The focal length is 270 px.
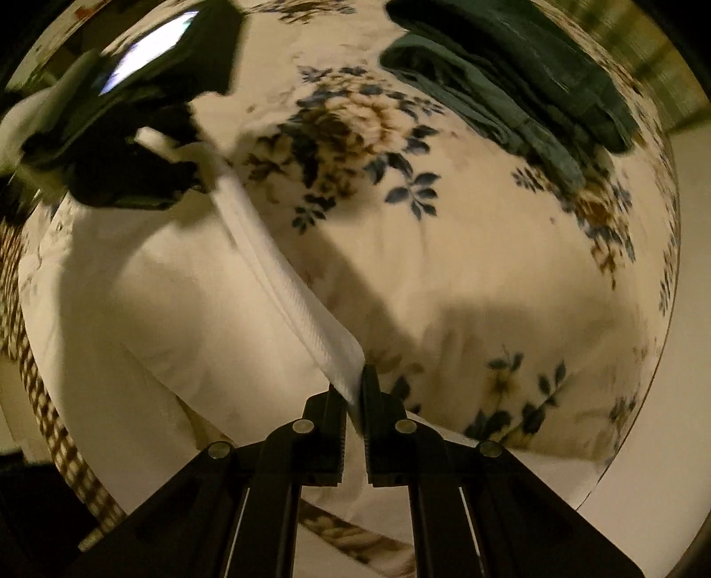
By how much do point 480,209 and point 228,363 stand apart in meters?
0.25

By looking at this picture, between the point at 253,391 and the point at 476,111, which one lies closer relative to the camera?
the point at 253,391

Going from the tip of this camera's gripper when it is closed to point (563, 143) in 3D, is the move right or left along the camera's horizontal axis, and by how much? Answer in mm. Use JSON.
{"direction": "right", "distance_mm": 220}

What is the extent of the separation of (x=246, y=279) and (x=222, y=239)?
0.03 m

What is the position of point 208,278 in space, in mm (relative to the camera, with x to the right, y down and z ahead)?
(-84, -12, 145)

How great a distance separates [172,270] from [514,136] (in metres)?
0.34

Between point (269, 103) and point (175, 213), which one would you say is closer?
point (175, 213)

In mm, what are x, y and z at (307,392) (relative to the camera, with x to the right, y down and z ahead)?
(-24, 49, 139)

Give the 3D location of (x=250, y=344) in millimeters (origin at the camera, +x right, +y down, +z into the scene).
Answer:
(-55, 24, 140)

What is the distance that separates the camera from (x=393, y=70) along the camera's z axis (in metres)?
0.26

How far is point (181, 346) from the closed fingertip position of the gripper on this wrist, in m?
0.10

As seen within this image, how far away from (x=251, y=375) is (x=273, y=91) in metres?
0.32

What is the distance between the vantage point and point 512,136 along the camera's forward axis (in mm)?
228

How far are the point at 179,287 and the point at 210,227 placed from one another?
0.04 meters

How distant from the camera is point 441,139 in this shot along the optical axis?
0.24m

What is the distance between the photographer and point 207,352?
13.8 cm

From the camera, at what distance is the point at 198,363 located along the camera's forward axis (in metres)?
0.14

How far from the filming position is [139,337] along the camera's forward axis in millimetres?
132

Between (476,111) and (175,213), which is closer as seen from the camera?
(175,213)

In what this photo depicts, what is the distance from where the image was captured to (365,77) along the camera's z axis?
0.26m

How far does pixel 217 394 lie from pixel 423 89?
0.37 metres

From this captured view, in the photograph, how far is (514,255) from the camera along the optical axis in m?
0.22

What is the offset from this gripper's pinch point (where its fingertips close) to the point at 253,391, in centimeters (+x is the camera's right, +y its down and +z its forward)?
(-5.5, 1.3, 0.9)

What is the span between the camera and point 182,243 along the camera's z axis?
0.15 m
